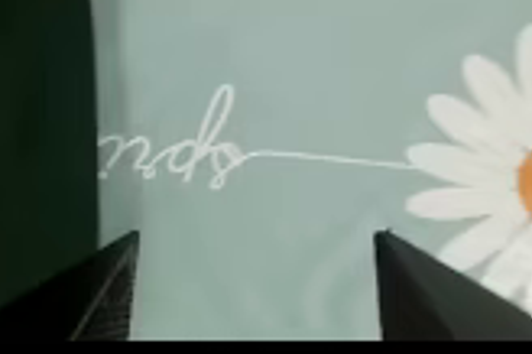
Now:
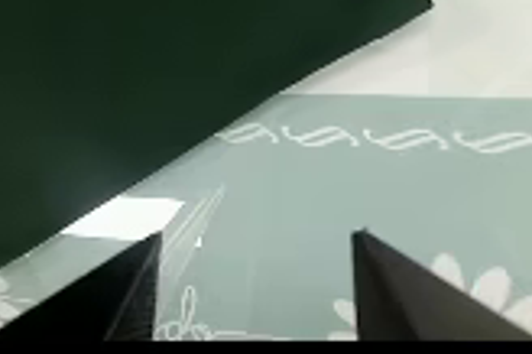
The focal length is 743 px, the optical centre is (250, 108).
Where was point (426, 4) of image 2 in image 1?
out of view
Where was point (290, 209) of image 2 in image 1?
out of view
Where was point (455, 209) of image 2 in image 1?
out of view
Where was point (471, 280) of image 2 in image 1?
out of view
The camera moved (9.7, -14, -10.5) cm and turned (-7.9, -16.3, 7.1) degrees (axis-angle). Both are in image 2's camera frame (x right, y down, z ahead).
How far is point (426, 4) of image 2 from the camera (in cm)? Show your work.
Same point in image 1: out of view, so can't triangulate
Depth by eye ≈ 26.9 cm
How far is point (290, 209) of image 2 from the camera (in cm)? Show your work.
Same point in image 1: out of view, so can't triangulate
Depth by eye ≈ 34.3 cm
